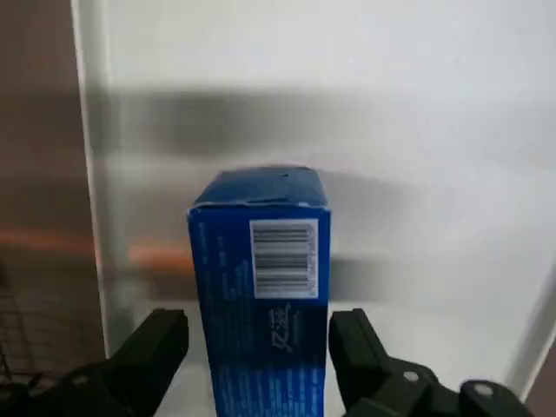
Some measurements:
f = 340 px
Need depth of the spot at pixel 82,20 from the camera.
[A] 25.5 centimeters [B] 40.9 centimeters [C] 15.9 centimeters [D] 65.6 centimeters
C

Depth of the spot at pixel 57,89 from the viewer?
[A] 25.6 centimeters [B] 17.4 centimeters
B

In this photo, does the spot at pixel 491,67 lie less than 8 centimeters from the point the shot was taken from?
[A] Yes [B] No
B

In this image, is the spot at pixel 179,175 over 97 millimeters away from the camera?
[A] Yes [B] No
A

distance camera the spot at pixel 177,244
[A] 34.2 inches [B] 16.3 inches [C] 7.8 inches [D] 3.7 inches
C

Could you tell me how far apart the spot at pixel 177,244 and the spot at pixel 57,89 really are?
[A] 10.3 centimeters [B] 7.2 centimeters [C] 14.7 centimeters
A

